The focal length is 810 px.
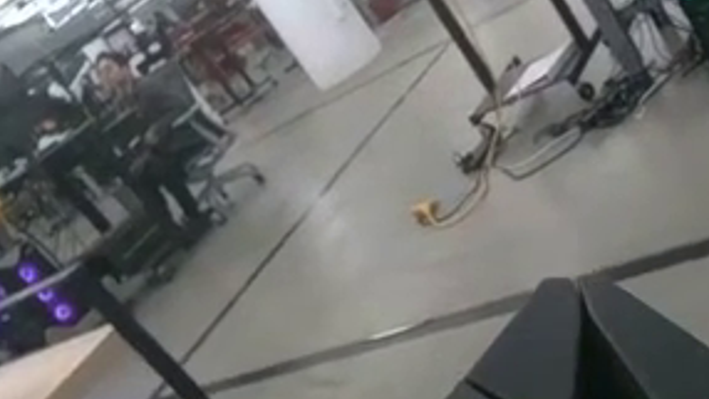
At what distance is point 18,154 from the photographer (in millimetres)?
4621

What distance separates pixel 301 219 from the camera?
4.07 metres

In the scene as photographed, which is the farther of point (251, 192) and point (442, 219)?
point (251, 192)

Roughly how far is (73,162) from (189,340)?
1.62 m

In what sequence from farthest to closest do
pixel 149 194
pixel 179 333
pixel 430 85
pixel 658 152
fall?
pixel 149 194 > pixel 430 85 > pixel 179 333 > pixel 658 152

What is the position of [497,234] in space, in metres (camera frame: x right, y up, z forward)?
(0.477, -0.115, 2.639)

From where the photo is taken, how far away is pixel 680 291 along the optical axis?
1776 millimetres

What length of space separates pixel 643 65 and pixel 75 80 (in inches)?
125.10

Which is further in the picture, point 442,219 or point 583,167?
point 442,219

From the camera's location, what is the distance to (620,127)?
2.71m

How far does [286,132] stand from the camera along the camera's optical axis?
16.794 ft

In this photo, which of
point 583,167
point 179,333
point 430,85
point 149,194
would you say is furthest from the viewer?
point 149,194

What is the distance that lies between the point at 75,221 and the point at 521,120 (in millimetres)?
2617

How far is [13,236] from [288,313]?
6.948ft

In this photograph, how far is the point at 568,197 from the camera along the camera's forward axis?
2.54 m

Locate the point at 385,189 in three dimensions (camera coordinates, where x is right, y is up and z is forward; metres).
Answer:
(0.154, 0.046, 3.683)

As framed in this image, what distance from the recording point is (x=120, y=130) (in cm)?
473.1

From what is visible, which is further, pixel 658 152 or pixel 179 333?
pixel 179 333

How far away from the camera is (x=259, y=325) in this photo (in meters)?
3.25

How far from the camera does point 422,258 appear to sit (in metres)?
2.83

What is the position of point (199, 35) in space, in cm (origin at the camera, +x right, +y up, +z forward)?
(-86.4, 94.5, 481.7)

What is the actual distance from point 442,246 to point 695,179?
37.64 inches

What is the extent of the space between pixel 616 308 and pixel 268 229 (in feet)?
13.38
